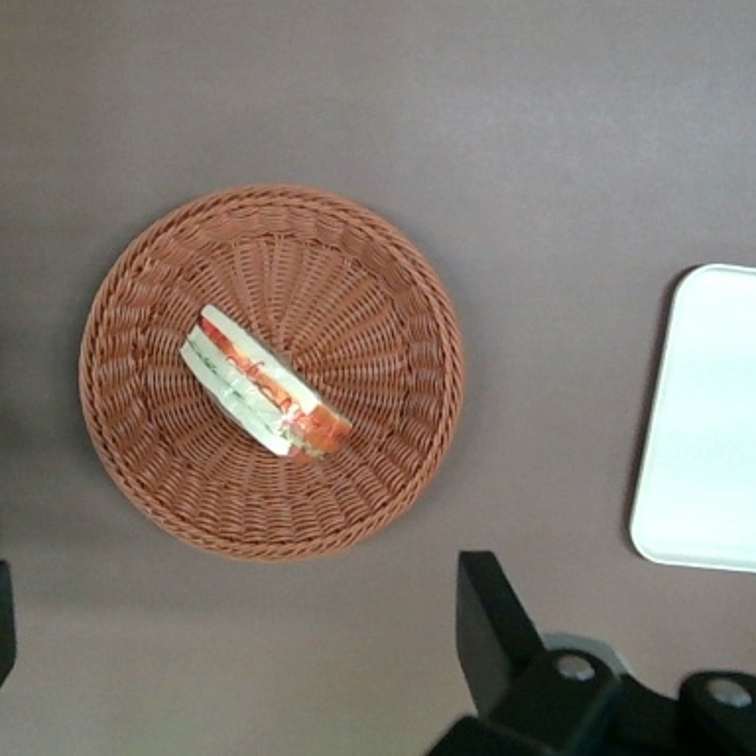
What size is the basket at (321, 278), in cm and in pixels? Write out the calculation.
Actual span ≈ 29.2 cm
Edges: (79, 373), (461, 373)
Apparent span = 461 − 79 = 382 px
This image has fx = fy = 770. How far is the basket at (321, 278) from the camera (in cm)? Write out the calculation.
Depth = focal length × actual span ÷ apparent span = 770 × 29.2 ÷ 382 = 58.9 cm
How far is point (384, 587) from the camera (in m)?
0.670
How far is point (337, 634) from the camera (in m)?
0.674
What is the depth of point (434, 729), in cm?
69.0
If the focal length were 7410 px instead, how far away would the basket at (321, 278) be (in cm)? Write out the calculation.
Depth = focal length × actual span ÷ apparent span = 7410 × 29.2 ÷ 382 = 566.4 cm
